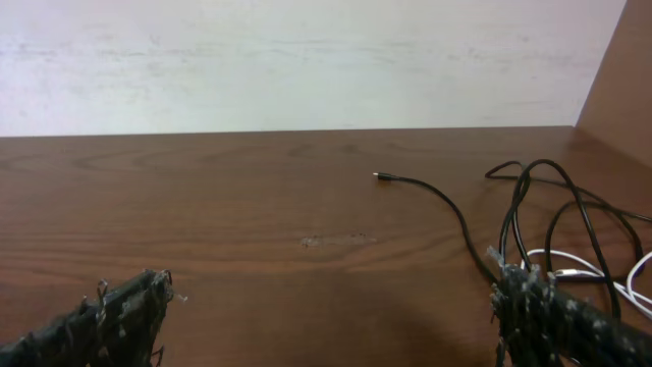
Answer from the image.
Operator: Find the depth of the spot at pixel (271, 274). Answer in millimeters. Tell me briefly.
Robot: The spot at pixel (271, 274) appears at a camera distance of 322 millimeters.
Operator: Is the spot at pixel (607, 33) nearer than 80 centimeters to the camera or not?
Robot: Yes.
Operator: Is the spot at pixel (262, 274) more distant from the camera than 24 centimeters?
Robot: Yes.
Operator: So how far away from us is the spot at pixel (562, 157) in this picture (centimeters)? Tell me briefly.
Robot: The spot at pixel (562, 157) has a depth from the camera of 53.5 centimeters.
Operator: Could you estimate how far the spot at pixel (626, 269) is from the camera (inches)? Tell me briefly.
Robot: The spot at pixel (626, 269) appears at a camera distance of 12.9 inches.
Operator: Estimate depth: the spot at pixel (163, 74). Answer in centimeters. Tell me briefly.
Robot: Seen from the camera, the spot at pixel (163, 74) lies at a depth of 55.5 centimeters.
